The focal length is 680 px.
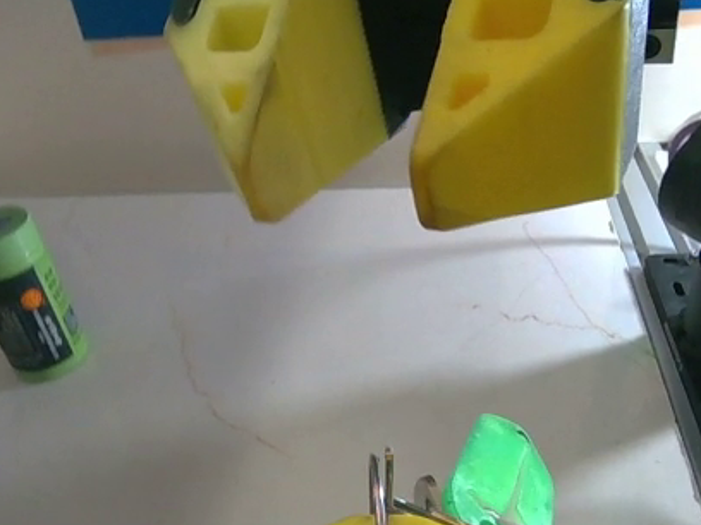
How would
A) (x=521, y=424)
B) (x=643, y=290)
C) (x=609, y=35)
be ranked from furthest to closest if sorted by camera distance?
(x=643, y=290), (x=521, y=424), (x=609, y=35)

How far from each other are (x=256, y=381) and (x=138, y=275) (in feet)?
0.576

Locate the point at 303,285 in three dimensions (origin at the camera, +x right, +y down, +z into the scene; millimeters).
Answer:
(-35, 18, 512)

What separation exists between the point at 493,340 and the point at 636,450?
0.378 ft

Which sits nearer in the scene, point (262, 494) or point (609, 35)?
point (609, 35)

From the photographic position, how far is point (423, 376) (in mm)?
415

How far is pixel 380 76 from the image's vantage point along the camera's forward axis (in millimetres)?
157

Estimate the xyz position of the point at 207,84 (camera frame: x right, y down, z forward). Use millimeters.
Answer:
(-24, -29, 114)

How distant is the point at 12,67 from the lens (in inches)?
28.30

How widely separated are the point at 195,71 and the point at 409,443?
11.61 inches

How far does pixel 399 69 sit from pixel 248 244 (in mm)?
418

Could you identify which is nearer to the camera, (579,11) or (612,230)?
(579,11)

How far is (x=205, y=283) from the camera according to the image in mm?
528

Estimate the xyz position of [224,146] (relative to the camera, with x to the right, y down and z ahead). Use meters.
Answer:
(-0.020, -0.018, 0.108)

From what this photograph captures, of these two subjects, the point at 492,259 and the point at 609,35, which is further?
the point at 492,259

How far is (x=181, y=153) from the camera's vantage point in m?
0.743

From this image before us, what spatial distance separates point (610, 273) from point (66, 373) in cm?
38.5

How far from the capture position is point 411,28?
165 mm

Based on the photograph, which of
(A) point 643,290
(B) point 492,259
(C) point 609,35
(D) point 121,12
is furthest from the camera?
(D) point 121,12

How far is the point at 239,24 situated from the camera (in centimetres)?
12.0

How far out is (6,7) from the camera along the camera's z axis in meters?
0.686

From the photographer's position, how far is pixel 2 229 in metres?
0.407

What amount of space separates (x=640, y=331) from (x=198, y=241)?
36.0 cm
